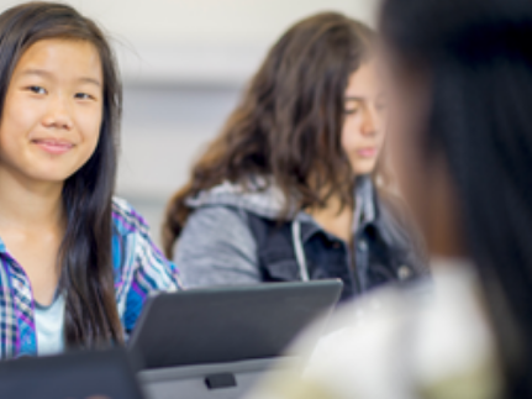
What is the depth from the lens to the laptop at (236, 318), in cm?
234.9
